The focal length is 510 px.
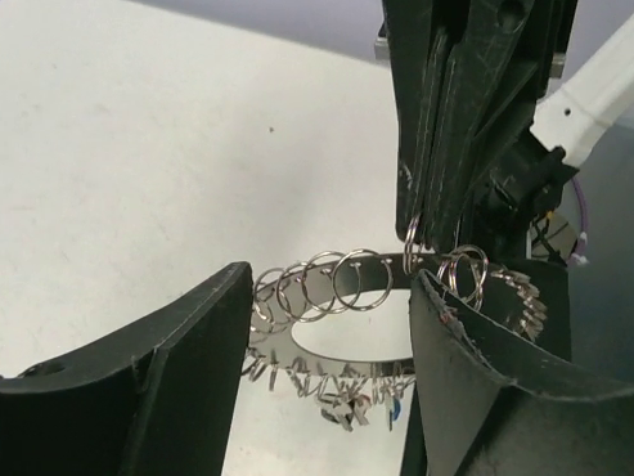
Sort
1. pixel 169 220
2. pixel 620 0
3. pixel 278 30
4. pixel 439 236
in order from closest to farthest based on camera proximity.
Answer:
pixel 439 236, pixel 169 220, pixel 620 0, pixel 278 30

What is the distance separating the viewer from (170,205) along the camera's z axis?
585 millimetres

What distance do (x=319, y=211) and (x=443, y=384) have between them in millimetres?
513

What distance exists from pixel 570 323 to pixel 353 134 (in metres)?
0.354

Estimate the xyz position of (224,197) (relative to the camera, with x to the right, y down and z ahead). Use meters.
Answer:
(-0.108, -0.048, 0.598)

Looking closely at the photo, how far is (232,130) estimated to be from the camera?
65.8cm

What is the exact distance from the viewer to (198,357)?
99 millimetres

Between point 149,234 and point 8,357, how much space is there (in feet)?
0.563

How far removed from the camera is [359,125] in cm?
68.8

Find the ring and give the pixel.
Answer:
(338, 291)

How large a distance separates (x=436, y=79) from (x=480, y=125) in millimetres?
22

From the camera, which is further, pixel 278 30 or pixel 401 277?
pixel 278 30

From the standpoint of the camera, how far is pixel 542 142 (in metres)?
0.478

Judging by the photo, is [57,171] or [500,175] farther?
[57,171]

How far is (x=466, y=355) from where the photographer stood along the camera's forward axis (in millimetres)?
82

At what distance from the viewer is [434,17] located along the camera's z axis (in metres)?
0.158

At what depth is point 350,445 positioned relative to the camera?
0.461 metres

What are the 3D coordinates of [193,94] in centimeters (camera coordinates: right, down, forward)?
(-16.7, -19.5, 68.8)
